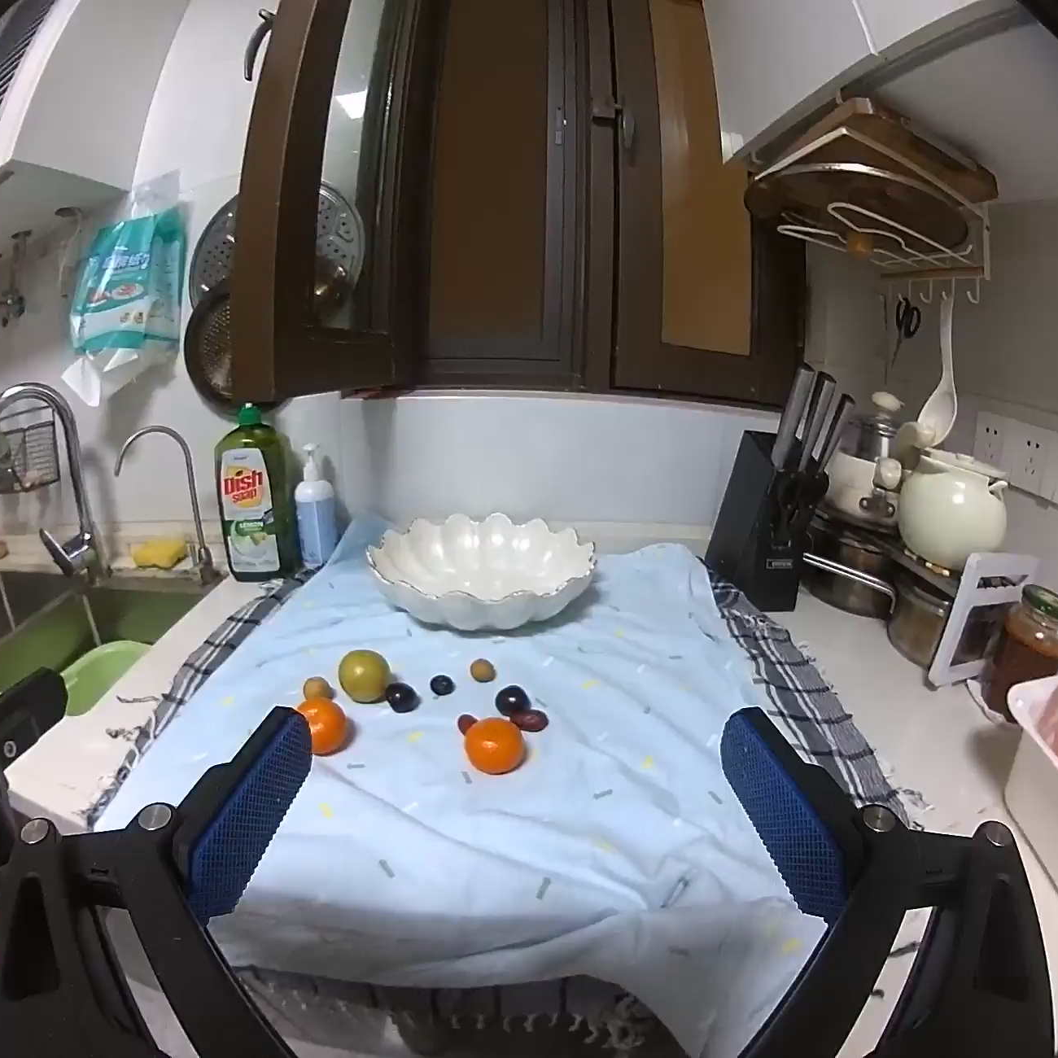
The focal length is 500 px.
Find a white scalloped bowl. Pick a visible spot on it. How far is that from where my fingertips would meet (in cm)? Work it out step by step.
Where the fingertips would meet: pixel (519, 698), depth ≈ 12.9 cm
White scalloped bowl: pixel (466, 574), depth ≈ 69.0 cm
Ahead = object depth − fingertip depth = 69.0 − 12.9 = 56.1 cm
Right of the fingertips ≈ -6.9 cm
Down from the fingertips ≈ -1.6 cm
Straight-line distance = √(ahead² + right² + down²) = √(56.1² + (-6.9)² + (-1.6)²) = 56.5 cm
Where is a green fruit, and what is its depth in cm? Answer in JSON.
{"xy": [362, 674], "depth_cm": 41.6}
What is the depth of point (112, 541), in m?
0.741
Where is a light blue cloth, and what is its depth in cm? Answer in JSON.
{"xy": [615, 857], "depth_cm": 27.0}
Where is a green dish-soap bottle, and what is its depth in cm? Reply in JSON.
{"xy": [258, 523], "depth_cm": 63.3}
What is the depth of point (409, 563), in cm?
67.0
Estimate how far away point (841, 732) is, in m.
0.373
